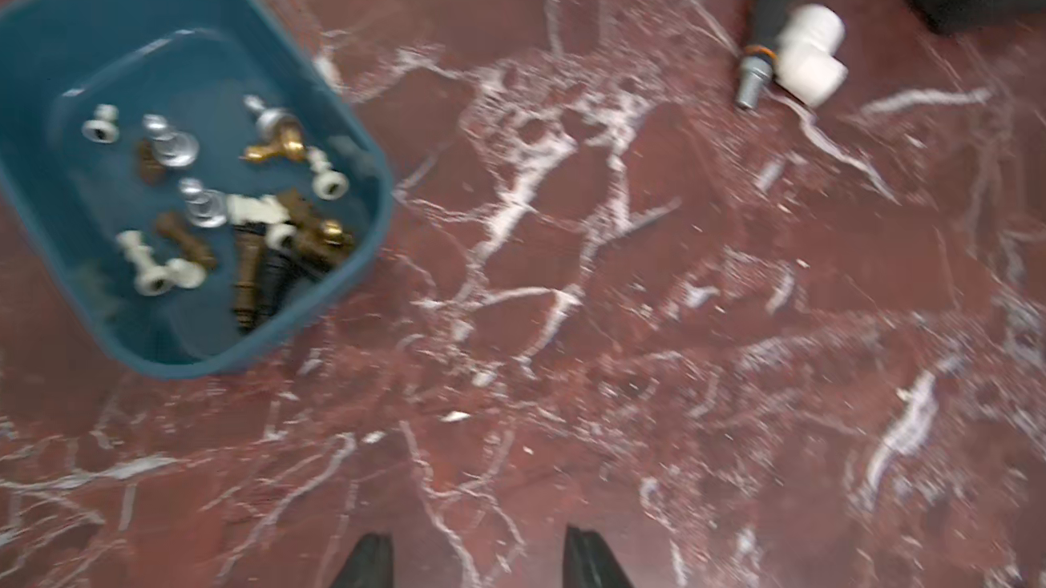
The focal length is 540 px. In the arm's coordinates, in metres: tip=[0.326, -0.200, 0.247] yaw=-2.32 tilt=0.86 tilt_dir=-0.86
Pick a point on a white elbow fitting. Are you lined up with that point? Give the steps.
White elbow fitting: at (811, 54)
Where the gripper would land if lowered vertically: (423, 504)
Gap right in the image ~ 0.279 m
Gap up in the image ~ 0.291 m
Image right, in the arm's axes = (cos(yaw), sin(yaw)) = (cos(-2.32), sin(-2.32)) = (-0.681, -0.732)
Image up, in the arm's axes = (-sin(yaw), cos(yaw)) = (0.732, -0.681)
Move = gap right * image right + gap up * image up = 0.279 * (-0.681, -0.732) + 0.291 * (0.732, -0.681) = (0.023, -0.402) m
New position = tip + move = (0.326, -0.200) + (0.023, -0.402) = (0.349, -0.602) m
Distance to move = sqrt(0.023**2 + (-0.402)**2) = 0.403 m
Lined up (within 0.02 m)? 0.403 >= 0.02, so no
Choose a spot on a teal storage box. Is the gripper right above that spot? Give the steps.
Teal storage box: at (23, 46)
Where the gripper would land if lowered vertically: (423, 504)
Gap right in the image ~ -0.250 m
Gap up in the image ~ 0.238 m
Image right, in the arm's axes = (cos(yaw), sin(yaw)) = (cos(-2.32), sin(-2.32)) = (-0.681, -0.732)
Image up, in the arm's axes = (-sin(yaw), cos(yaw)) = (0.732, -0.681)
Move = gap right * image right + gap up * image up = -0.250 * (-0.681, -0.732) + 0.238 * (0.732, -0.681) = (0.344, 0.021) m
New position = tip + move = (0.326, -0.200) + (0.344, 0.021) = (0.670, -0.179) m
Distance to move = sqrt(0.344**2 + 0.021**2) = 0.345 m
Lined up (within 0.02 m)? 0.345 >= 0.02, so no
